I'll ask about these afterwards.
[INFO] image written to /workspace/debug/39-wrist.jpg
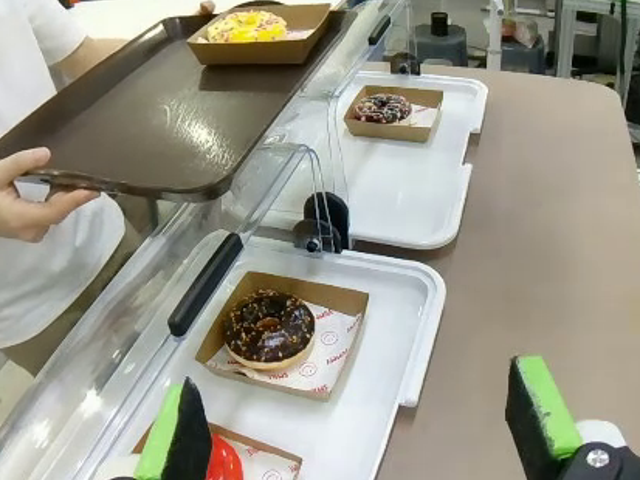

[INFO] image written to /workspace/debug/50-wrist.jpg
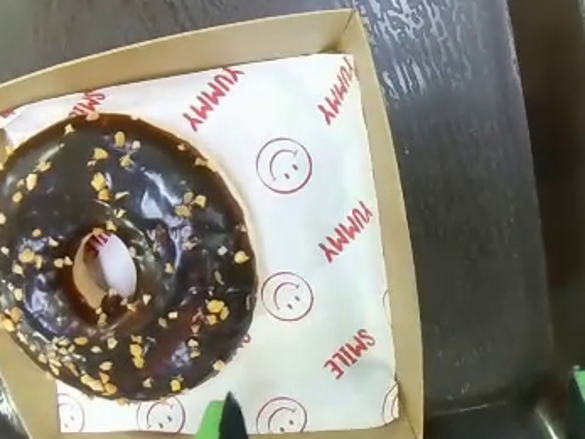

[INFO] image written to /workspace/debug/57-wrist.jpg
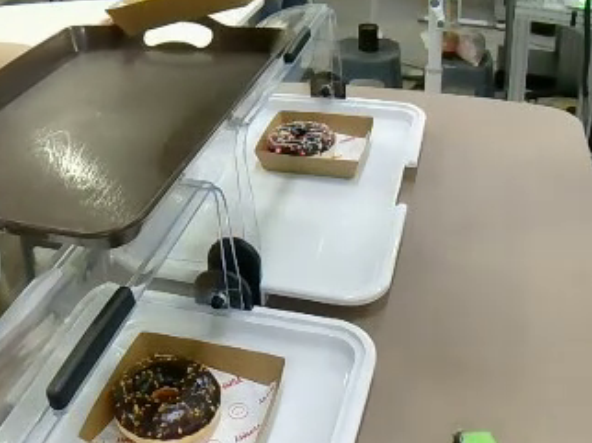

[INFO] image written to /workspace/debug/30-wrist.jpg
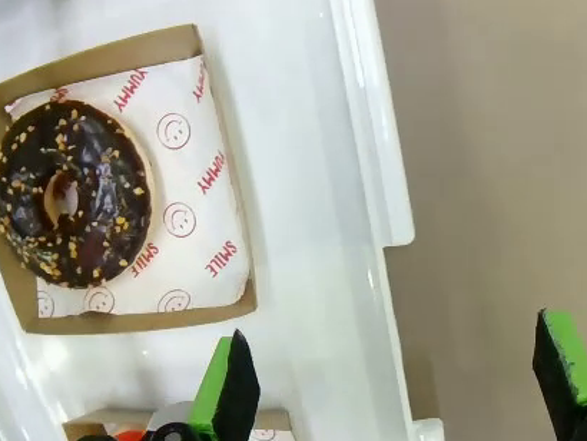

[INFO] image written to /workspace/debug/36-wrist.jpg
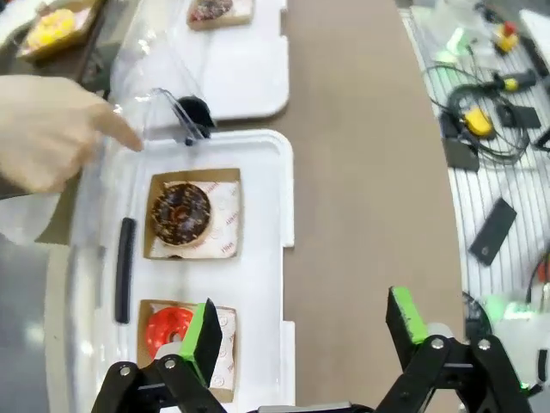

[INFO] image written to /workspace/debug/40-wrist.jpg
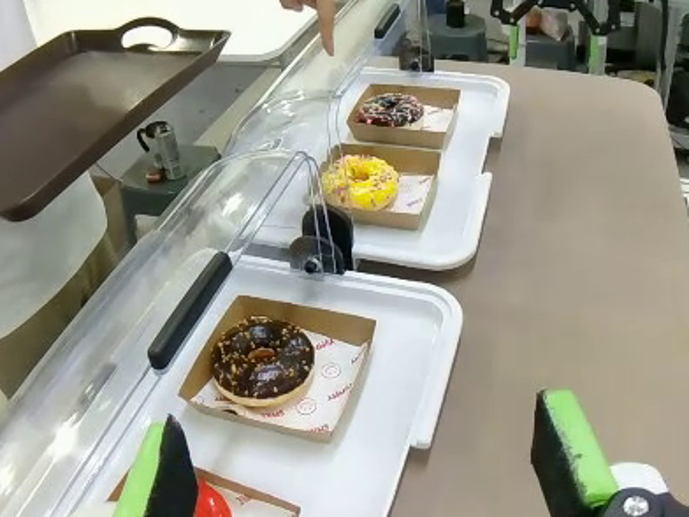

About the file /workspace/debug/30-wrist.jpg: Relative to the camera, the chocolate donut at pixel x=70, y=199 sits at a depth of 9.7 inches.
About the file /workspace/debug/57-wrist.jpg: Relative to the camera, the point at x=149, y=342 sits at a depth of 23.3 inches.
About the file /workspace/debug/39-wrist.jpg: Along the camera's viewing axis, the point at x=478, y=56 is 111.6 inches out.
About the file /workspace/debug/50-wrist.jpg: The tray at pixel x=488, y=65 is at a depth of 7.9 inches.
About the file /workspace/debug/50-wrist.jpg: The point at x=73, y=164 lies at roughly 6.7 inches from the camera.
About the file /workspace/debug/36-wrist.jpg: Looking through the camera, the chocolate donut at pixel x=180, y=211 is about 16.9 inches away.
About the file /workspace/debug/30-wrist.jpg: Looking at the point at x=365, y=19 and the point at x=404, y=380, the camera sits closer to the point at x=365, y=19.
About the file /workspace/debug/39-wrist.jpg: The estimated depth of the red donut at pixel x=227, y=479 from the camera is 16.9 inches.
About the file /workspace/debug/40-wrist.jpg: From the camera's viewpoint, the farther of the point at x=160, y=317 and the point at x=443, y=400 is the point at x=443, y=400.
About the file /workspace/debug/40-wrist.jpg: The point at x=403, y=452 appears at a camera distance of 19.2 inches.
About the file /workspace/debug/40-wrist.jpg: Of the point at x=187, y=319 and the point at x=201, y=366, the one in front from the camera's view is the point at x=187, y=319.
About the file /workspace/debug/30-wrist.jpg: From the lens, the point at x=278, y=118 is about 9.5 inches away.
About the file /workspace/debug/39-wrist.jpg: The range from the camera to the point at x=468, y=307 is 23.5 inches.
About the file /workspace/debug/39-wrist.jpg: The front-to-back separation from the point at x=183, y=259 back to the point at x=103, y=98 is 6.2 inches.
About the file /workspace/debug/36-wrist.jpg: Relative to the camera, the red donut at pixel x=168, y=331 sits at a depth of 15.0 inches.
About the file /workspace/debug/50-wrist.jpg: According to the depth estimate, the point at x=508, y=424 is 8.9 inches from the camera.
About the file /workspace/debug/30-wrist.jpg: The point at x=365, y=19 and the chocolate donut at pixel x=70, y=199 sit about 6.5 inches from each other.
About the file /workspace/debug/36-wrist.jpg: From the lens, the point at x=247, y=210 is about 17.7 inches away.
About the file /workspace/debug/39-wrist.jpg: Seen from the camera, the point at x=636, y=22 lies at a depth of 71.0 inches.
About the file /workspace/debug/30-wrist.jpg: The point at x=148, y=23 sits 9.3 inches from the camera.
